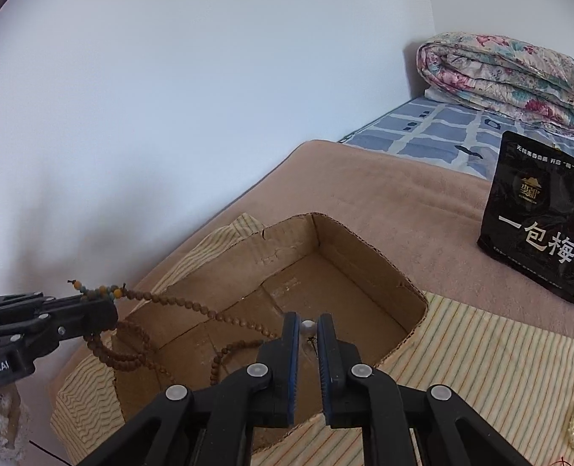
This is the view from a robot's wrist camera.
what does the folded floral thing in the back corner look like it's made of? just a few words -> soft fabric
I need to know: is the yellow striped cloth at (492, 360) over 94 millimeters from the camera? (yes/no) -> yes
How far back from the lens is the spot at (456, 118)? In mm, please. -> 634 millimeters
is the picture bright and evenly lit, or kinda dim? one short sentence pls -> it's a bit dim, with soft indoor light and a bluish wall.
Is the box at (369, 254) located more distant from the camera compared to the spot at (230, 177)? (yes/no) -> no
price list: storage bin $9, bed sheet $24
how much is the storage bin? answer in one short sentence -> the storage bin costs $9.
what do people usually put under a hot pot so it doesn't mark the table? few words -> a trivet or heat mat
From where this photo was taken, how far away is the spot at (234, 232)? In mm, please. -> 381 millimeters
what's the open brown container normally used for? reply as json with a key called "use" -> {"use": "holding or storing things"}
